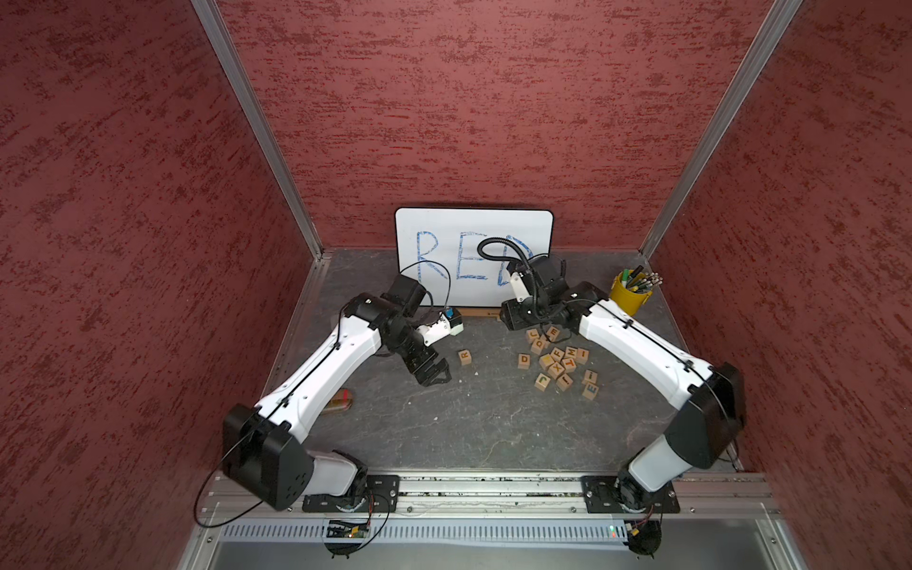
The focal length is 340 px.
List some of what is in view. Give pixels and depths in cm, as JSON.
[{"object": "wooden block green J", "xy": [542, 380], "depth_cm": 90.0}, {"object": "wooden block letter X", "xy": [555, 370], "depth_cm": 91.5}, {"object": "wooden block purple i", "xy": [565, 381], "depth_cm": 90.1}, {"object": "wooden block blue E", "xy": [590, 390], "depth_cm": 88.6}]
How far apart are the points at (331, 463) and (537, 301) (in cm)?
44.6
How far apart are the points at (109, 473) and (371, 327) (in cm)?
48.1
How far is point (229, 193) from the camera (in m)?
0.817
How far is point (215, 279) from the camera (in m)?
0.768
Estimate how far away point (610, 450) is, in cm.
82.2
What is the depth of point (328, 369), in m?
0.469
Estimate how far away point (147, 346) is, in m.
0.603
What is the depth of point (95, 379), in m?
0.521
